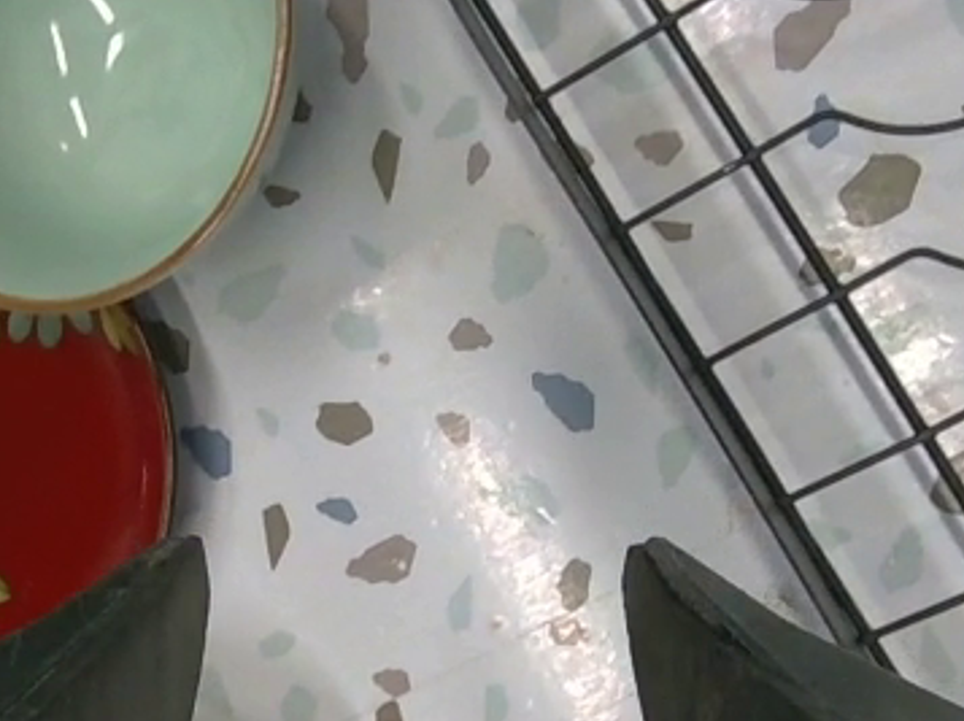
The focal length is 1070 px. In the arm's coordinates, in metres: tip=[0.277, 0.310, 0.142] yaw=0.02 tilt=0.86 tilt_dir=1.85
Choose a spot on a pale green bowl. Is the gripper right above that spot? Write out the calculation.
Pale green bowl: pixel (60, 12)
Where the gripper would land: (559, 476)
Gap right in the picture: about -0.126 m
Gap up in the picture: about 0.120 m
Picture right, in the arm's axes = (cos(yaw), sin(yaw)) = (cos(0.02), sin(0.02)) = (1.000, 0.020)
Picture up, in the arm's axes = (-sin(yaw), cos(yaw)) = (-0.020, 1.000)
Move = gap right * picture right + gap up * picture up = -0.126 * (1.000, 0.020) + 0.120 * (-0.020, 1.000) = (-0.128, 0.117) m
Goal = tip + move = (0.277, 0.310) + (-0.128, 0.117) = (0.149, 0.427) m
Distance to move = sqrt((-0.128)^2 + 0.117^2) = 0.173 m
Lined up (within 0.02 m)? 0.173 >= 0.02, so no
